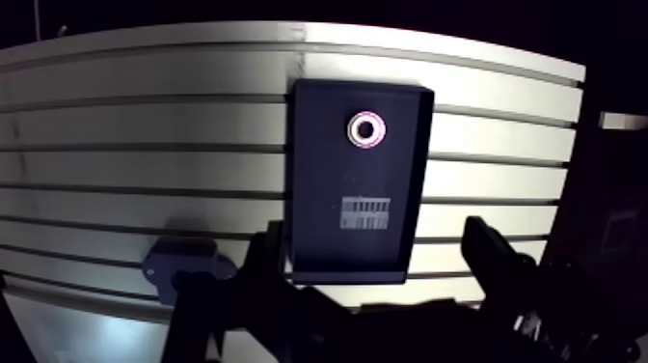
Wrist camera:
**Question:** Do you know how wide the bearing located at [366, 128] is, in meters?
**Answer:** 0.035 m

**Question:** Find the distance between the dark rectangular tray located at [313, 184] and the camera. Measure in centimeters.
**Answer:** 36.9 cm

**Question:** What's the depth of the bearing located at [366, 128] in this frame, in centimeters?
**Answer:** 34.5 cm

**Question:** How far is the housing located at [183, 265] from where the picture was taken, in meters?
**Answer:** 0.382 m

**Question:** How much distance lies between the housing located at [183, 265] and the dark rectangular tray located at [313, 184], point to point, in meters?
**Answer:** 0.167 m

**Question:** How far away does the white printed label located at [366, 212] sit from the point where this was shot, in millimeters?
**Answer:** 382 mm

